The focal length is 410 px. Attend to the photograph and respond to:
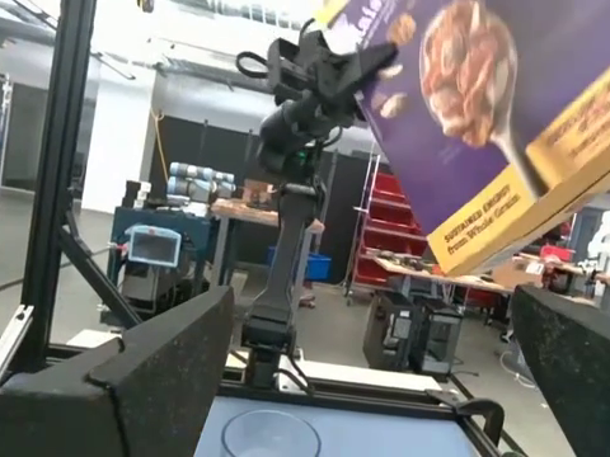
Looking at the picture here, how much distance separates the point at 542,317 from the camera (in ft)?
0.291

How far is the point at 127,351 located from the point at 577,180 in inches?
10.53

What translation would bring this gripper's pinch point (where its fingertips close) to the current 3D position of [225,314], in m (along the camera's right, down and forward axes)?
(-0.037, 0.002, -0.008)

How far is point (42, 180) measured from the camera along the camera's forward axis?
0.628 metres

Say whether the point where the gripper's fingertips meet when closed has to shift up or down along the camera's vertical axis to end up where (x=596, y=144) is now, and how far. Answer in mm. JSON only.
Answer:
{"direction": "up", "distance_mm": 69}

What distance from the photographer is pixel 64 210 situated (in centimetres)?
64.0

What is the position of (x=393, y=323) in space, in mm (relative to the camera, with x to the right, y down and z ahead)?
(692, 737, 3158)

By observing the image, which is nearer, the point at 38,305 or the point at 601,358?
the point at 601,358

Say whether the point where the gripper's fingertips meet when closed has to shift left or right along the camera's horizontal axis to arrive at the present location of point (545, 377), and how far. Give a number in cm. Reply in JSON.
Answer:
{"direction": "right", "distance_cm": 3.6}

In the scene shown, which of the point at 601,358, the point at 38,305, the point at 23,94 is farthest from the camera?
the point at 23,94

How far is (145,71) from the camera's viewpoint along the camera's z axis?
490.6 centimetres

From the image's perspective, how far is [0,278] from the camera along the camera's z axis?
346.1 cm

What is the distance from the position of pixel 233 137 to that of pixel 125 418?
4986 millimetres

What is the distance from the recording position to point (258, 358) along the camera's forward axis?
0.684m

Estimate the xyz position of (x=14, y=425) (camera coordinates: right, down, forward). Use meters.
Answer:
(-0.030, 0.021, 0.045)

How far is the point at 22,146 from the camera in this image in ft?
14.544

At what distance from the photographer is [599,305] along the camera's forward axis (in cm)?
307.3

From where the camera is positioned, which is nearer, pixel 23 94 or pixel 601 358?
pixel 601 358

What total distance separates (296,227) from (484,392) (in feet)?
8.736

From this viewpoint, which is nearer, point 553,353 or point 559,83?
point 553,353

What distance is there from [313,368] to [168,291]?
8.596ft

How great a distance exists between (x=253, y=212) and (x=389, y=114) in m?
2.495

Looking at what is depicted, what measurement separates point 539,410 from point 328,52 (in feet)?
9.931

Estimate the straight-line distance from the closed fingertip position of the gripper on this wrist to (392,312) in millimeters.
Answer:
3196

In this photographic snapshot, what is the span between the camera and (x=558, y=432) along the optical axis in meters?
2.372

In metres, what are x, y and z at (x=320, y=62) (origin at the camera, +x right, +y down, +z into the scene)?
(0.016, -0.163, 0.404)

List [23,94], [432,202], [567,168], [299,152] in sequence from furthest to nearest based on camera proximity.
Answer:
1. [23,94]
2. [299,152]
3. [432,202]
4. [567,168]
